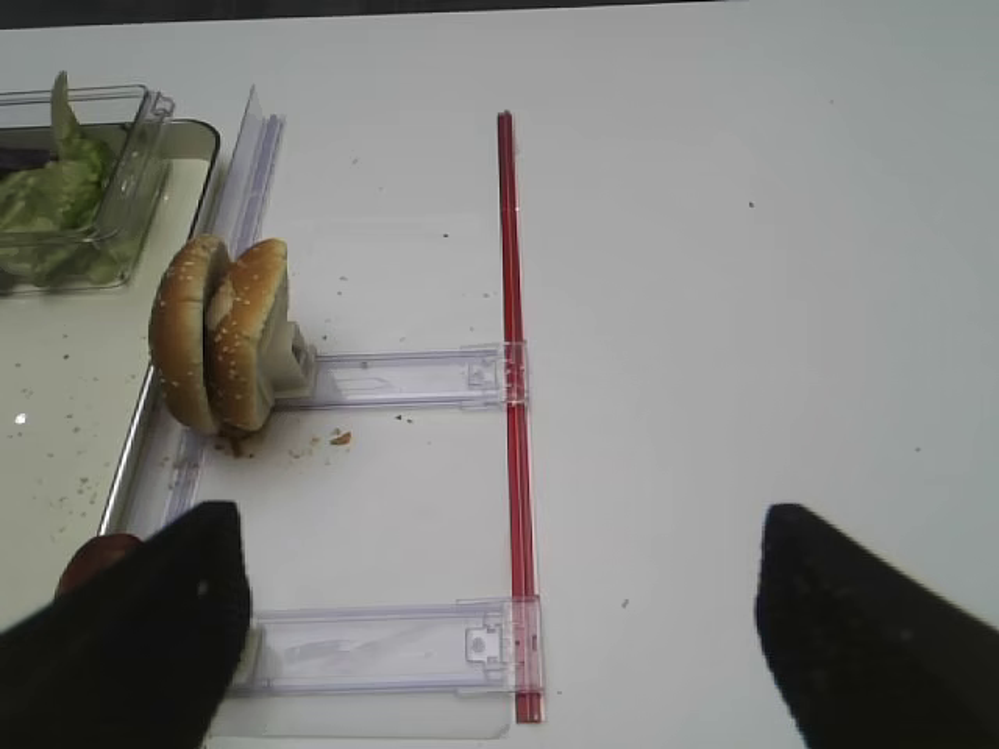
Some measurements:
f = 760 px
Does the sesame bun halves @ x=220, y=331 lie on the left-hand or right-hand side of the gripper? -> Left, that's it.
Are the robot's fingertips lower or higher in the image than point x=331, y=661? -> In the image, the robot's fingertips appear higher than point x=331, y=661.
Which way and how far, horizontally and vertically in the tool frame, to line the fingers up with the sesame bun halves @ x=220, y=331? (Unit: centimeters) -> The gripper should go 11.6 centimeters left and 3.5 centimeters down.
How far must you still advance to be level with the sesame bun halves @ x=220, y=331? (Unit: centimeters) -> Around 20.0 centimeters to go.
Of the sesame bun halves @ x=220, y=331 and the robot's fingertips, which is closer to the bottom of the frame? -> The robot's fingertips are closer to the bottom edge than the sesame bun halves @ x=220, y=331.
